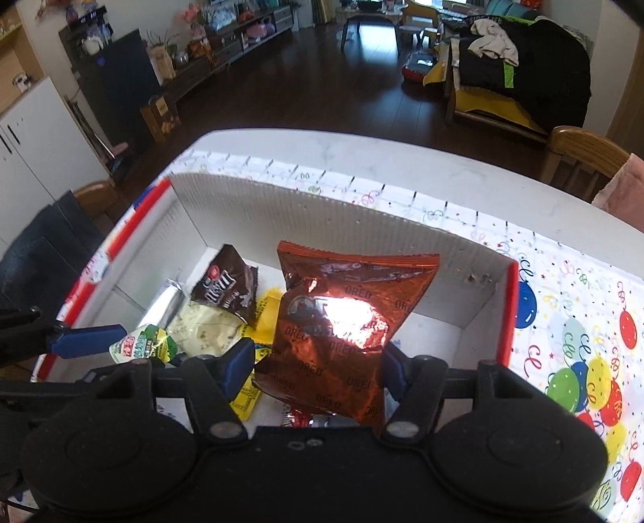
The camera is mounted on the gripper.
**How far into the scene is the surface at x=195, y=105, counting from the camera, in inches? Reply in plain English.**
Seen from the camera, the surface at x=195, y=105 lies at a depth of 82.9 in.

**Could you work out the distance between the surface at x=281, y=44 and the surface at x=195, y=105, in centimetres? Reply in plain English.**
The Euclidean distance from the surface at x=281, y=44 to the surface at x=195, y=105 measures 160.9 cm.

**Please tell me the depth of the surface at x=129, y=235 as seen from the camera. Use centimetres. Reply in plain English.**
From where the picture was taken, the surface at x=129, y=235 is about 20.7 cm away.

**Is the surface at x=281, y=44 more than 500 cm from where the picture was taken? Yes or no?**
No.

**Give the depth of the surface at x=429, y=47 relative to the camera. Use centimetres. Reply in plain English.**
The range from the camera to the surface at x=429, y=47 is 245.3 cm.

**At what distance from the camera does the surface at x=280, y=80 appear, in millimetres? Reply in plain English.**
Relative to the camera, the surface at x=280, y=80 sits at a depth of 2153 mm.

